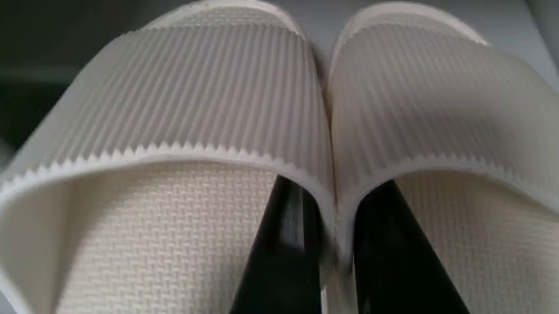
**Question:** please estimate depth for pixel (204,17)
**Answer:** 184 mm

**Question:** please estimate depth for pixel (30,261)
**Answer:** 125 mm

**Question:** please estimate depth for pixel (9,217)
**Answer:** 112 mm

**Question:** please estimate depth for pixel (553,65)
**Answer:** 212 mm

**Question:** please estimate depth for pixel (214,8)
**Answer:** 189 mm

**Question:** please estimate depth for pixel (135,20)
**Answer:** 235 mm

